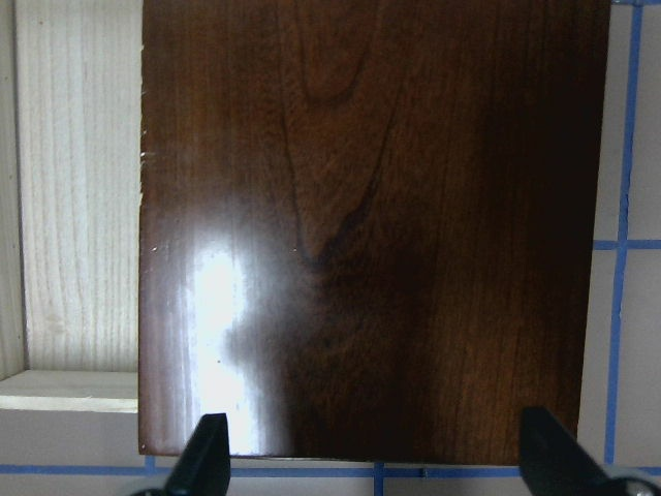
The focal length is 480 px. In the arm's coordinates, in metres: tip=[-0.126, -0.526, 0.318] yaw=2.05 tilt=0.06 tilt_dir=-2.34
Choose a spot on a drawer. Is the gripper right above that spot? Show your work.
Drawer: at (77, 207)
Going straight down, the gripper lands at: (360, 350)
Offset right in the image ≈ -0.263 m
Offset up in the image ≈ 0.084 m
Image right, in the arm's axes = (cos(yaw), sin(yaw)) = (cos(2.05), sin(2.05)) = (-0.461, 0.887)
Image up, in the arm's axes = (-sin(yaw), cos(yaw)) = (-0.887, -0.461)
Move = offset right × image right + offset up × image up = -0.263 × (-0.461, 0.887) + 0.084 × (-0.887, -0.461) = (0.047, -0.272) m
Goal = tip + move = (-0.126, -0.526) + (0.047, -0.272) = (-0.079, -0.798) m
Length of the move = √(0.047² + (-0.272)²) = 0.276 m
Lined up (within 0.02 m)? 0.276 ≥ 0.02, so no
